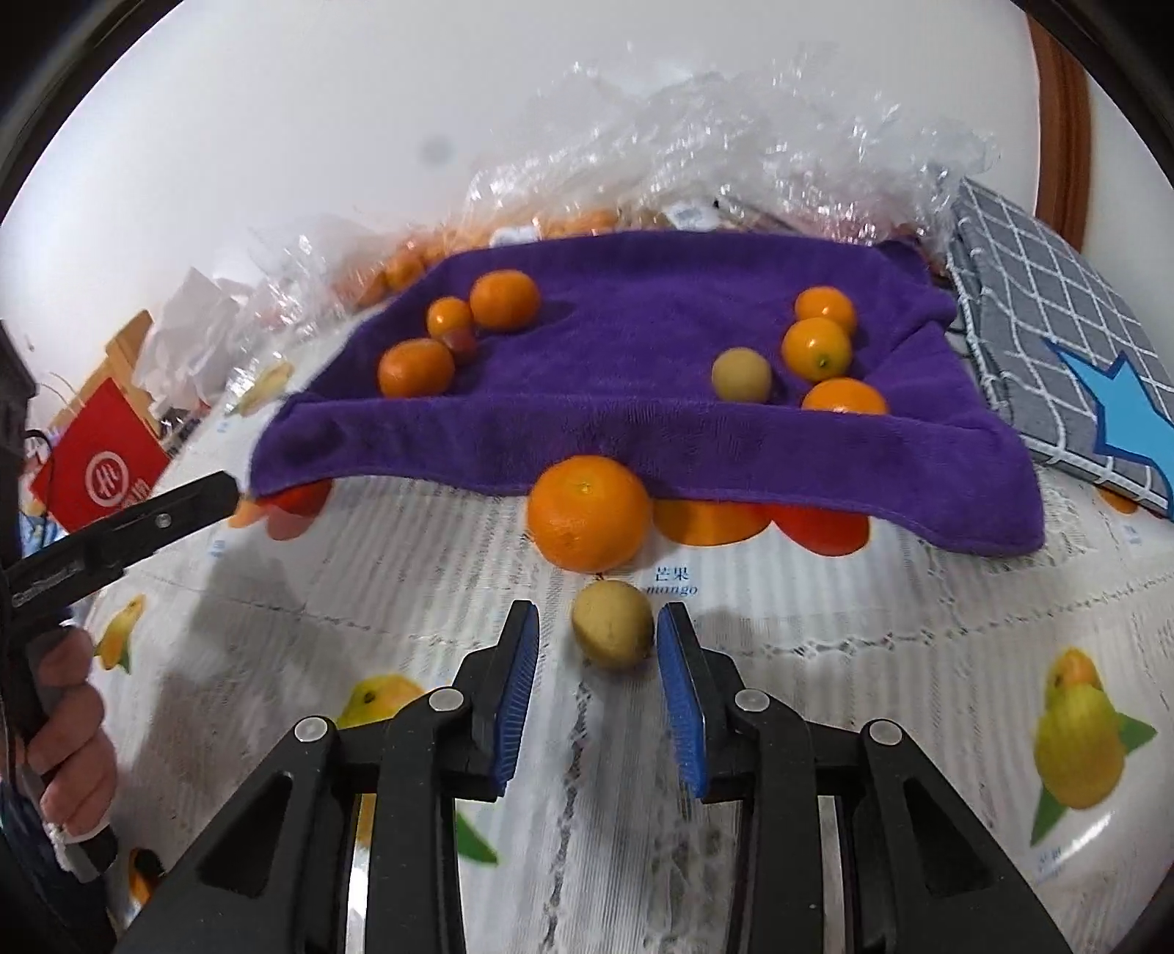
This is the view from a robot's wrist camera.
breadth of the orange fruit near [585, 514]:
1.6 inches
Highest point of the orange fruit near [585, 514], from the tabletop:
1.2 inches
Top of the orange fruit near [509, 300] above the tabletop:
1.7 inches
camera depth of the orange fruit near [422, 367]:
8.5 inches
